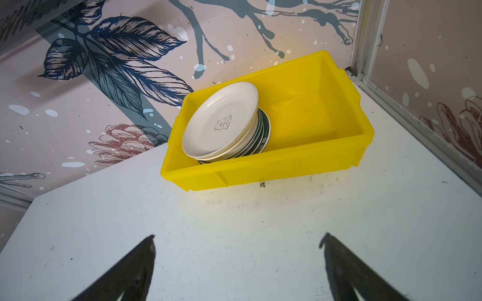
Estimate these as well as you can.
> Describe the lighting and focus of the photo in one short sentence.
The scene is evenly lit and mostly in focus, though the gripper fingers are blurry.
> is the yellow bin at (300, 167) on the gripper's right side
yes
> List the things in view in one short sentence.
A yellow bin holding a stack of plates sits on a white surface, with a floral-patterned wall behind it and two dark gripper fingers in front.
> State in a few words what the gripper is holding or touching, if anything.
Nothing; it's empty.
